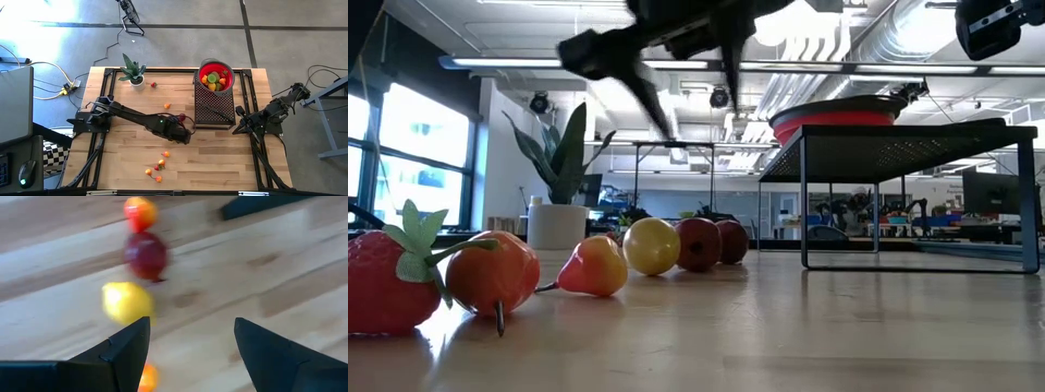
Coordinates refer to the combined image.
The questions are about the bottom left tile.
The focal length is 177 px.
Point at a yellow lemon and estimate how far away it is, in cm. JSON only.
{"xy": [128, 302], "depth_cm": 17.5}
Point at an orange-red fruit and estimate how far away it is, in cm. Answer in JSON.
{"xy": [140, 211], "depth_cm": 17.2}
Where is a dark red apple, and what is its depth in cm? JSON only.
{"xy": [145, 254], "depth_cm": 16.6}
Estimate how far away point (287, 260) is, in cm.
24.8
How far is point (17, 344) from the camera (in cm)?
18.7
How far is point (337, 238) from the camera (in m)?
0.262
